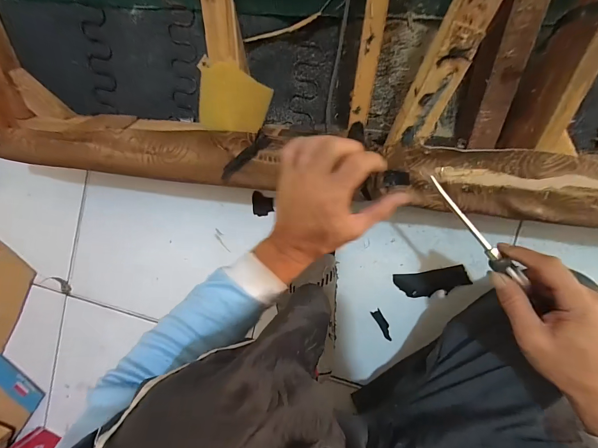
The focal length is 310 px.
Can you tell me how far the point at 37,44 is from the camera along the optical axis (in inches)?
19.45

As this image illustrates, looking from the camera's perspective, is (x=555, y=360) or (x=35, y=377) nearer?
(x=555, y=360)

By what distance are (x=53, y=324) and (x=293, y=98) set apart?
2.182ft

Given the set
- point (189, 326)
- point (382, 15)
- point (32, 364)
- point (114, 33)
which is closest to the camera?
point (382, 15)

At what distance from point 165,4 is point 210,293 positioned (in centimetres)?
42.0

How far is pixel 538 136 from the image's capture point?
13.02 inches

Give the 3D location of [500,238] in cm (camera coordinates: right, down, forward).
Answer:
(34.6, 2.5, 52.6)

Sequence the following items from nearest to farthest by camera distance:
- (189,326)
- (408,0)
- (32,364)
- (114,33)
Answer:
1. (189,326)
2. (408,0)
3. (114,33)
4. (32,364)

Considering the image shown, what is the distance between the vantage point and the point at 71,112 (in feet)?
1.753

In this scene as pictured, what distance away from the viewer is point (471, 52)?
27.0cm

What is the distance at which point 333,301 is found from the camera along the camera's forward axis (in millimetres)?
528

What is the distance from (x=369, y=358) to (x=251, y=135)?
0.437m

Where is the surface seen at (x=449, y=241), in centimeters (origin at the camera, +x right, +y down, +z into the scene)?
(26.0, 3.1, 53.1)

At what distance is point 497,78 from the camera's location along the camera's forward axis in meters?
0.363

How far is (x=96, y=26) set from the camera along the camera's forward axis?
1.569ft

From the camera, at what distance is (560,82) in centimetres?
30.5

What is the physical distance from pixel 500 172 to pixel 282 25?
0.349 m

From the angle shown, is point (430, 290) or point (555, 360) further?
point (430, 290)

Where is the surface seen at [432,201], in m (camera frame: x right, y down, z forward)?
(0.162, -0.027, 0.374)

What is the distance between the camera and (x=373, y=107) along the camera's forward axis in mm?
450

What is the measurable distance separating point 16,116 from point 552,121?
77.5 cm

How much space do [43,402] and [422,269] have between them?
0.814m

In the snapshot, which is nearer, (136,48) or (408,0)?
(408,0)
